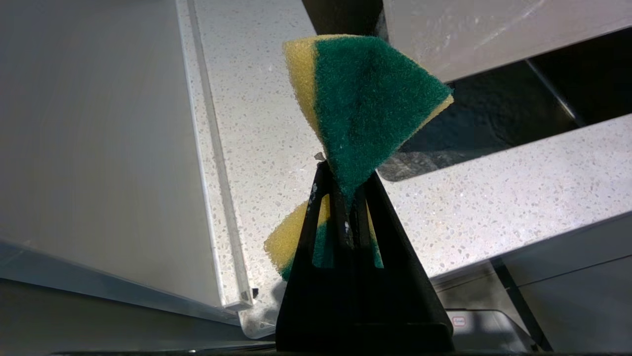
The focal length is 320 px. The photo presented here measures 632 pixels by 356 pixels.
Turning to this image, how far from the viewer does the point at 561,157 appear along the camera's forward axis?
0.34 metres

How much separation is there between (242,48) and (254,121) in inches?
5.05

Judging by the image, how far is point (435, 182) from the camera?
33.4 cm

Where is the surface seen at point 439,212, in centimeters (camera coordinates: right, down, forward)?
(12.3, 3.0, 32.0)

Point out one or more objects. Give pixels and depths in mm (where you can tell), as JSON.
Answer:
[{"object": "speckled counter", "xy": [493, 197], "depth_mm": 324}, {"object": "sponge", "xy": [365, 104]}]

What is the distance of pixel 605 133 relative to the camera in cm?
35.0

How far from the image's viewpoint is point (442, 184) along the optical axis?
13.09 inches

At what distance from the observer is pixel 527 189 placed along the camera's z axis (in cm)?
32.6

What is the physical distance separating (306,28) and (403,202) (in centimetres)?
30.0

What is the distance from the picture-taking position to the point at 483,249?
303mm

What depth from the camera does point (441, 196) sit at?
1.072ft

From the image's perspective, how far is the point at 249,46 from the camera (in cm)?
44.2

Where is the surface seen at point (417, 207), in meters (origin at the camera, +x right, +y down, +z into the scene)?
(0.102, 0.025, 0.324)

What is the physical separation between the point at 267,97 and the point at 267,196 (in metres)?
0.13

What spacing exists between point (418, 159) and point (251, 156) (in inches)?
7.42
